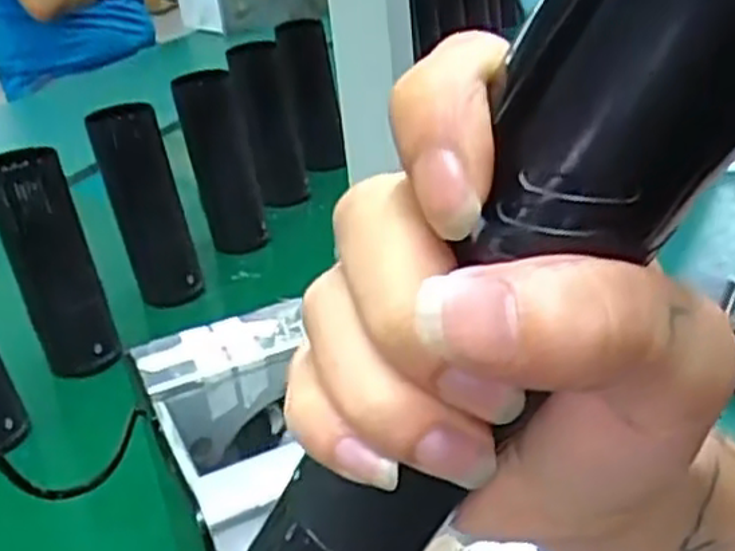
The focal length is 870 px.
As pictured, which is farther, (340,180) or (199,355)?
(340,180)

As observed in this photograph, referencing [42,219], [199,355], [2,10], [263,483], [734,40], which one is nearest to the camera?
[734,40]

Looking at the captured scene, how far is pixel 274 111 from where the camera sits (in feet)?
3.093

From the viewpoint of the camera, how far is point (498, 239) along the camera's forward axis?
15.0 cm

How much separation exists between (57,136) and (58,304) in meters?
1.303

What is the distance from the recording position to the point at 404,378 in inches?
6.11

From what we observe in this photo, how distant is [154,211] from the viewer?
30.07 inches

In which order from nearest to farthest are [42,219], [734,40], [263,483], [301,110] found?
[734,40]
[263,483]
[42,219]
[301,110]

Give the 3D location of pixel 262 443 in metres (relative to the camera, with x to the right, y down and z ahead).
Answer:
(-0.048, 0.078, 0.406)

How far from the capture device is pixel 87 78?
6.069 ft

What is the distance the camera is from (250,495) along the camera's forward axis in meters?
0.307

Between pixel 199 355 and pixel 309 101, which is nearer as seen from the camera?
pixel 199 355

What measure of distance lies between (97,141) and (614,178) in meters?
0.622

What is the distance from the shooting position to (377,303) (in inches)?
5.95

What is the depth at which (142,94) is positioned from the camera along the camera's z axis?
5.934 feet

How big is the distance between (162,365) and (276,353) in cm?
4.9

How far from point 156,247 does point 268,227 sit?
14.4 centimetres

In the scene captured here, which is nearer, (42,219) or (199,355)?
(199,355)

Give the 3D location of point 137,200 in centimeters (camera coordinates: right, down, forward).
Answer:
(-19.2, -6.3, 75.1)

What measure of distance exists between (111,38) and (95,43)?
0.037 metres

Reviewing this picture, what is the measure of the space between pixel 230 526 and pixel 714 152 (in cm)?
21.7

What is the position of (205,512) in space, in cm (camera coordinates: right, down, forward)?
(-5.5, 8.1, 30.1)

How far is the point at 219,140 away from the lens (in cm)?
84.1
